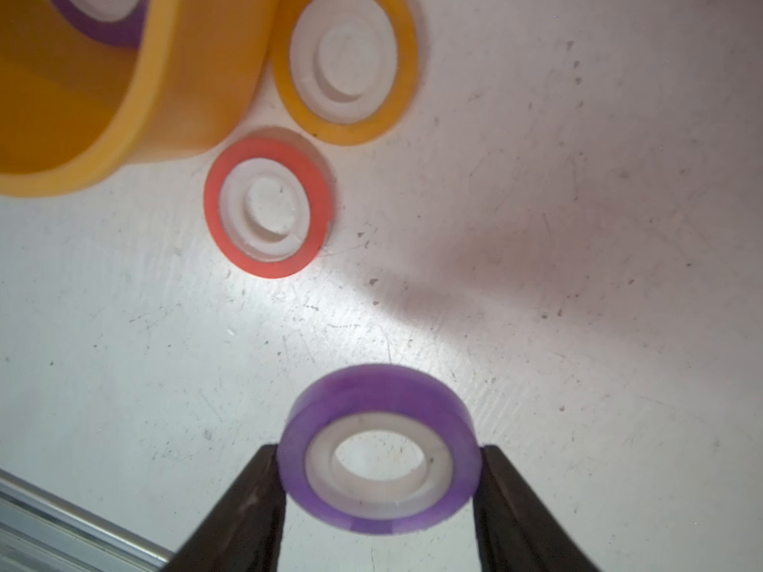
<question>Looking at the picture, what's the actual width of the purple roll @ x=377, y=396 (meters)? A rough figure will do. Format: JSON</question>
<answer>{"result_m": 0.05}</answer>
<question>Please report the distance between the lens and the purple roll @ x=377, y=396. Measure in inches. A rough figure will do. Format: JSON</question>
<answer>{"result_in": 3}</answer>
